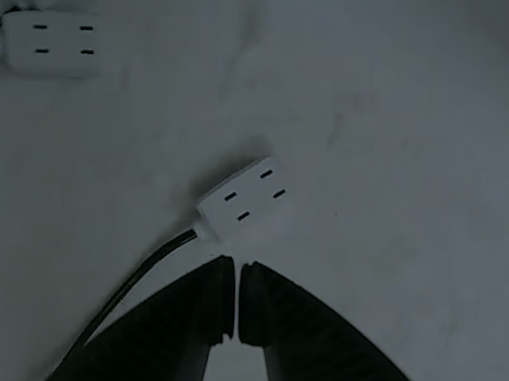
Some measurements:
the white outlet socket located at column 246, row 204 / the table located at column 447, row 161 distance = 112 millimetres
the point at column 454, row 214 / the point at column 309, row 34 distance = 125 millimetres
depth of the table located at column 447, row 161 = 292 millimetres
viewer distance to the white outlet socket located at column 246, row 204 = 284 millimetres
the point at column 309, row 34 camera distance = 292 millimetres
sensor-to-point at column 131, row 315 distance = 111 millimetres
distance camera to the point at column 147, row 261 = 283 millimetres
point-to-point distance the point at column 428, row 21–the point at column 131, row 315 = 248 millimetres
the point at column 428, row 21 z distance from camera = 294 millimetres
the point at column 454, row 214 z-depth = 291 millimetres
